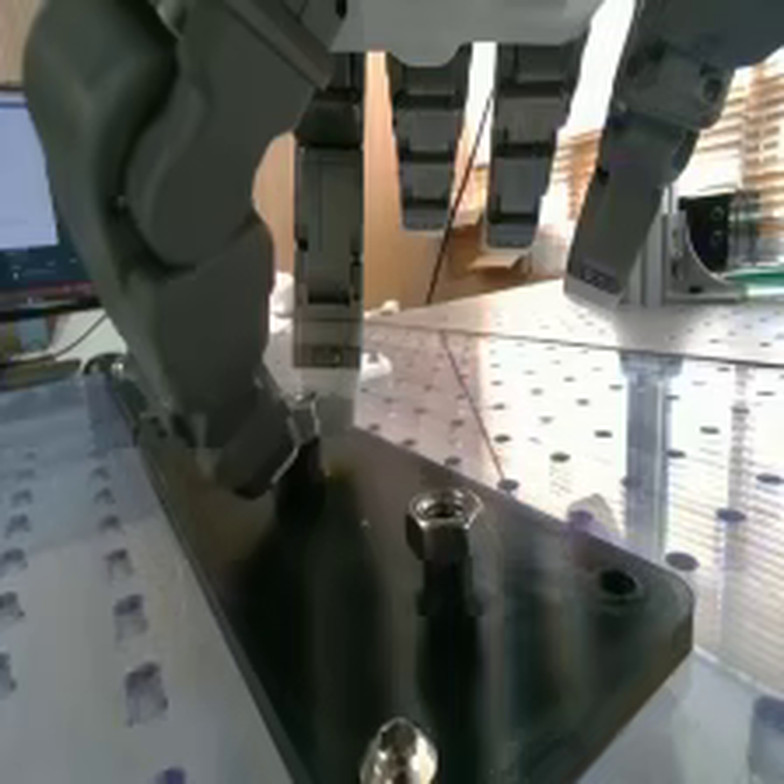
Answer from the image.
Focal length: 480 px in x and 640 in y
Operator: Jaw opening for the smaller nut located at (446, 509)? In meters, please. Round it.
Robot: About 0.01 meters.
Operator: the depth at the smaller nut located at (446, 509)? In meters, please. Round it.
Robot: About 0.09 meters.
